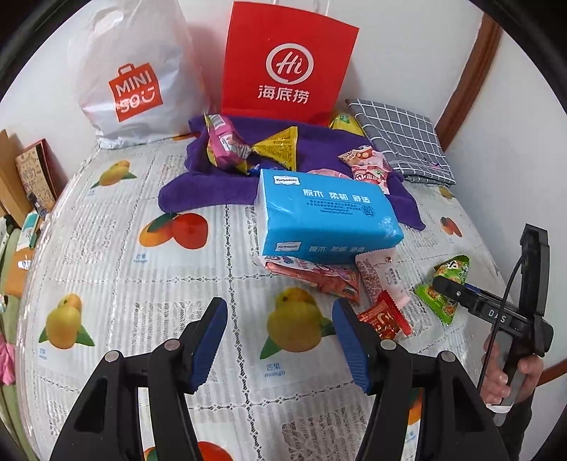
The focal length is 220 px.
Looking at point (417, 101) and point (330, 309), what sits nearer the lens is point (330, 309).
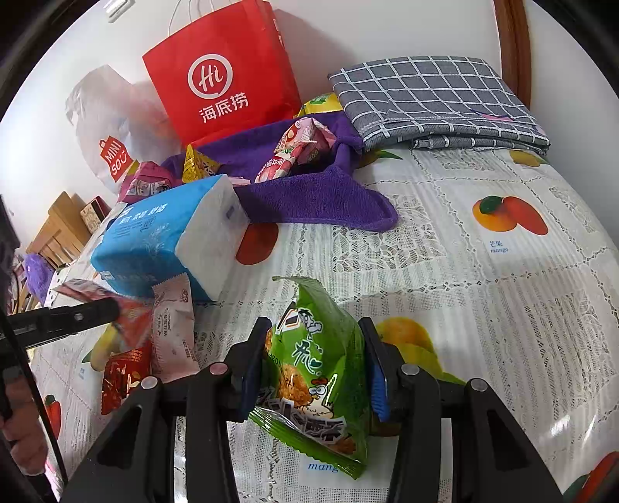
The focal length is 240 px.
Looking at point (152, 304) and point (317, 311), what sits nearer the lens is point (317, 311).
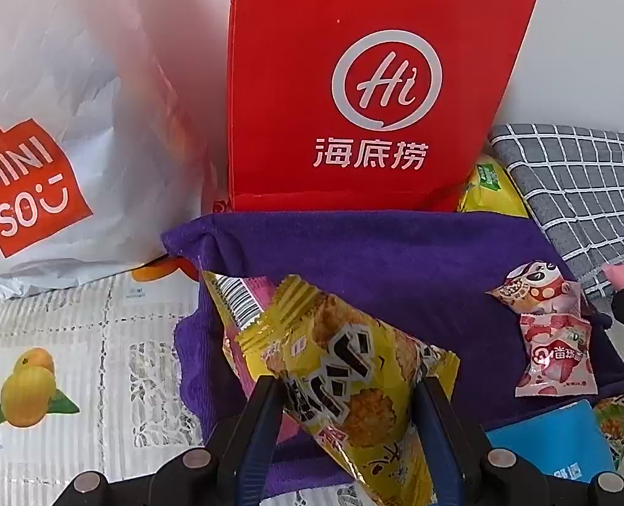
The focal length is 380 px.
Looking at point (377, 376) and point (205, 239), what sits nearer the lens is point (377, 376).
